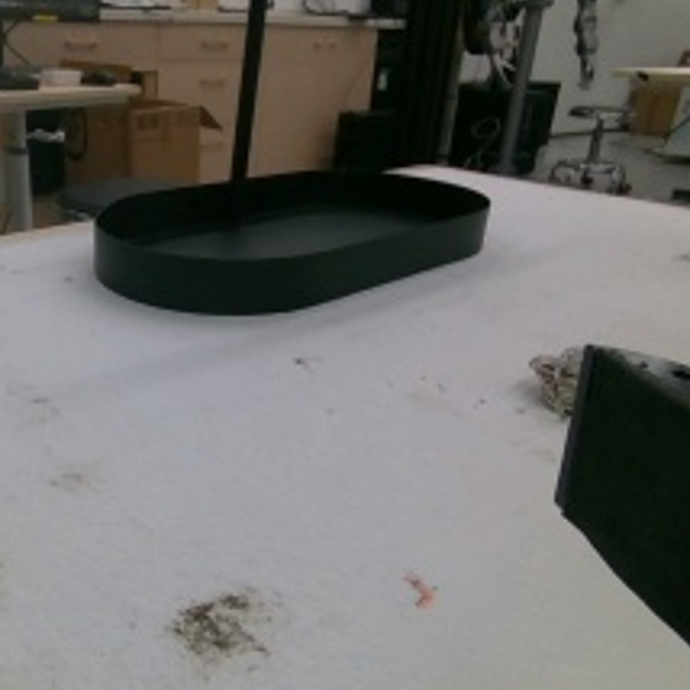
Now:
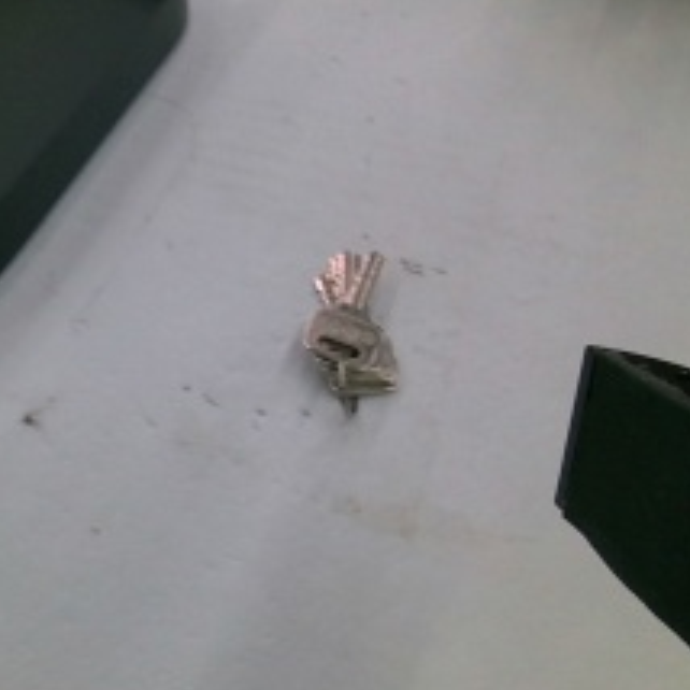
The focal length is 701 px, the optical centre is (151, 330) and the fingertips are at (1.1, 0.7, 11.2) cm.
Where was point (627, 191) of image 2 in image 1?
out of view
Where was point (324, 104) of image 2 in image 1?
[583, 299]
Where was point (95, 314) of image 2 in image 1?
[364, 336]
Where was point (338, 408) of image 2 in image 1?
[551, 414]
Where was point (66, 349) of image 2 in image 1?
[337, 343]
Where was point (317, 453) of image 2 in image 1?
[526, 428]
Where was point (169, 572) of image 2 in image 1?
[380, 439]
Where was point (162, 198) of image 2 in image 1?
[433, 307]
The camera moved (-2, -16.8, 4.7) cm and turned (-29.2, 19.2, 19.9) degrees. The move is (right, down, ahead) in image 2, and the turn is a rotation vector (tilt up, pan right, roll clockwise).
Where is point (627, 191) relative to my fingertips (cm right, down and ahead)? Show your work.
Match in image 1: out of view, so can't triangulate
Estimated depth ≈ 27.1 cm
Right of the camera ≈ 18.6 cm
Down from the camera ≈ -5.4 cm
Offset = (right, down, depth) - fingertips = (18.6, -5.4, 27.1) - (1.1, 0.7, 11.2) = (17.5, -6.1, 15.9) cm
Between the fingers? no
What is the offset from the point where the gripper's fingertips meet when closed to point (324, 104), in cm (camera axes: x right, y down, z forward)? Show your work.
Match in image 1: (583, 299)
Lens distortion: small
Without the rotation = (583, 299) rotated by (29.2, -19.2, -19.9) degrees = (259, -192)
Disparity in y = -192 - 104 = -296 px
Pixels from centre = -192 - 330 = -522 px
Depth = (focal length * move down - pixels from centre * move ahead) / disparity = (701 * (-16.8) - (-522) * 4.7) / (-296) = (-11776.8 - (-2453.4)) / (-296) = -9323.4 / (-296) = 31.5 cm
Right of the camera = (x - centre x) * depth / focal length = (324 - 151) * 31.5 / 701 = 7.8 cm
Down from the camera = (y - centre y) * depth / focal length = (104 - 330) * 31.5 / 701 = -10.2 cm
Offset = (right, down, depth) - fingertips = (7.8, -10.2, 31.5) - (1.1, 0.7, 11.2) = (6.7, -10.9, 20.3) cm
Between the fingers? no
